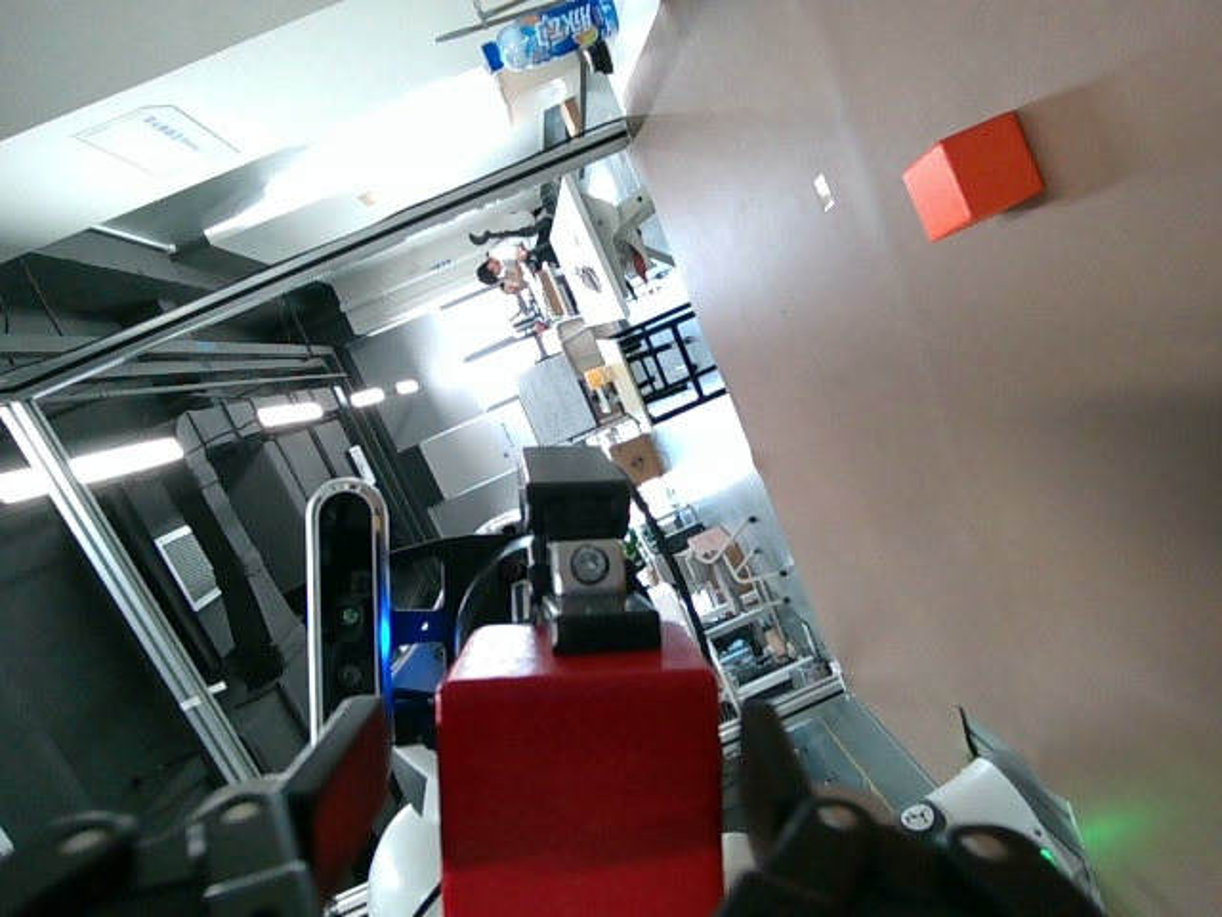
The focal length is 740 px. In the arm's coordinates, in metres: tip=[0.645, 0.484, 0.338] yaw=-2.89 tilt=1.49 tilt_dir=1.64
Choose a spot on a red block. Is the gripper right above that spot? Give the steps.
Red block: at (579, 767)
Going straight down, the gripper lands at: (567, 730)
Error right in the image ~ 0.008 m
Error up in the image ~ 0.002 m
Image right, in the arm's axes = (cos(yaw), sin(yaw)) = (cos(-2.89), sin(-2.89)) = (-0.969, -0.249)
Image up, in the arm's axes = (-sin(yaw), cos(yaw)) = (0.249, -0.969)
Move = error right * image right + error up * image up = 0.008 * (-0.969, -0.249) + 0.002 * (0.249, -0.969) = (-0.007, -0.004) m
Goal = tip + move = (0.645, 0.484) + (-0.007, -0.004) = (0.638, 0.480) m
Length of the move = sqrt((-0.007)**2 + (-0.004)**2) = 0.008 m
Lined up (within 0.02 m)? 0.008 < 0.02, so yes
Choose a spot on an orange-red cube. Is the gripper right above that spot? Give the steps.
Orange-red cube: at (972, 172)
Going straight down, the gripper lands at: (567, 730)
Error right in the image ~ -0.137 m, after correcting for the viewing angle (in raw pixels, the point is right of the landing spot)
Error up in the image ~ -0.239 m, after correcting for the viewing angle (in raw pixels, the point is above the landing spot)
Image right, in the arm's axes = (cos(yaw), sin(yaw)) = (cos(-2.89), sin(-2.89)) = (-0.969, -0.249)
Image up, in the arm's axes = (-sin(yaw), cos(yaw)) = (0.249, -0.969)
Move = error right * image right + error up * image up = -0.137 * (-0.969, -0.249) + (-0.239) * (0.249, -0.969) = (0.073, 0.266) m
Goal = tip + move = (0.645, 0.484) + (0.073, 0.266) = (0.718, 0.750) m
Length of the move = sqrt(0.073**2 + 0.266**2) = 0.276 m
Lined up (within 0.02 m)? 0.276 >= 0.02, so no
